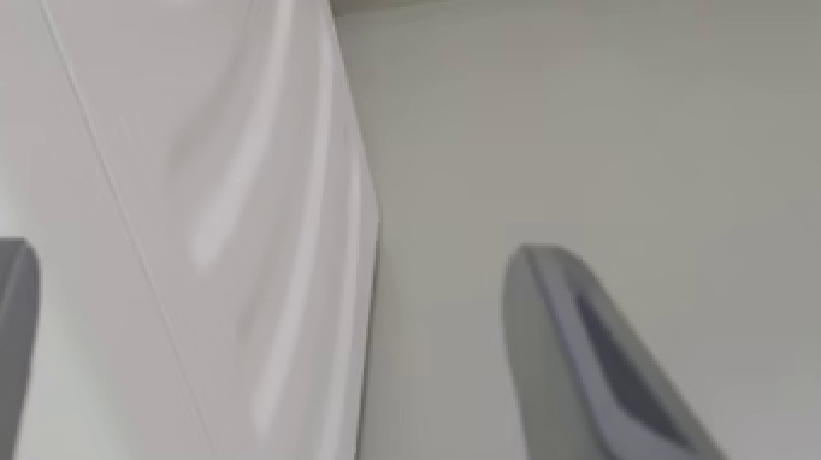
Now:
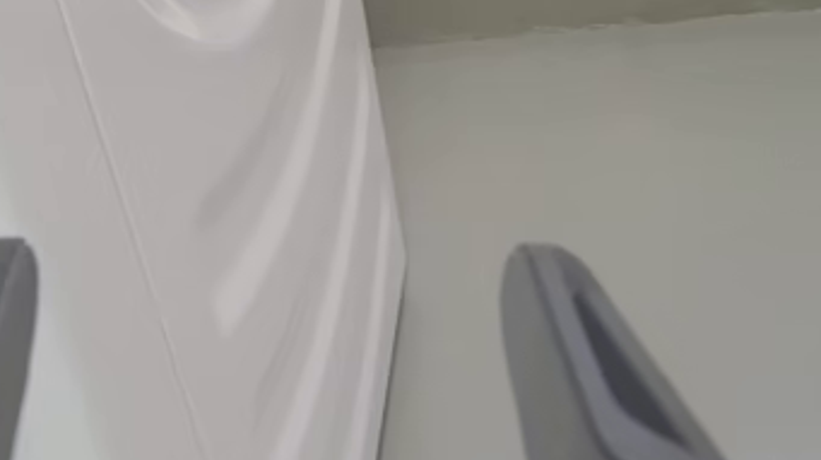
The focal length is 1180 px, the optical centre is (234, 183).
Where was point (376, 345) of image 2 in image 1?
[354, 295]
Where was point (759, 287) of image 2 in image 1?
[721, 217]
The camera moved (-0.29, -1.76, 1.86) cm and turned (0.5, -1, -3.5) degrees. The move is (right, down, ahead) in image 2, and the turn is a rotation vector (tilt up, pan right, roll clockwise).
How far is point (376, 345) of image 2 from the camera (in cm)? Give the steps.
Same point in image 1: (354, 295)
Lens distortion: small
Without the rotation = (354, 295) rotated by (-0.5, 1, 3.5) degrees = (368, 313)
Shift in y = 313 − 345 = -32 px
Pixels from centre = 313 − 183 = 130 px
Depth = (focal length × move down − pixels from centre × move ahead) / shift = (1180 × (-1.76) − 130 × 1.86) / (-32) = (-2076.8 − 241.8) / (-32) = -2318.6 / (-32) = 72.5 cm
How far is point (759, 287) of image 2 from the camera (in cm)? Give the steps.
Same point in image 1: (721, 217)
Lens distortion: small
Without the rotation = (721, 217) rotated by (-0.5, 1, 3.5) degrees = (742, 258)
Shift in y = 258 − 287 = -29 px
Pixels from centre = 258 − 183 = 75 px
Depth = (focal length × move down − pixels from centre × move ahead) / shift = (1180 × (-1.76) − 75 × 1.86) / (-29) = (-2076.8 − 139.5) / (-29) = -2216.3 / (-29) = 76.4 cm
